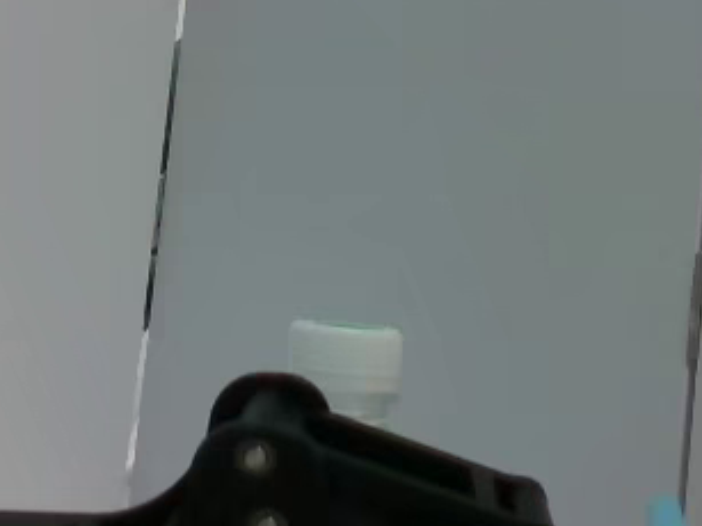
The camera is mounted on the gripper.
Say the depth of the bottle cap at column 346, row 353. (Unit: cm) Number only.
37.8
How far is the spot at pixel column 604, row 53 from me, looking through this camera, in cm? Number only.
61.0
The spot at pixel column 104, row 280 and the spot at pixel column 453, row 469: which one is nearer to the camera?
spot at pixel column 453, row 469
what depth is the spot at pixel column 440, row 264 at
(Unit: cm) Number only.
67.8
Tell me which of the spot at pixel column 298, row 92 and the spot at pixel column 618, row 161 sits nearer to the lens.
spot at pixel column 618, row 161
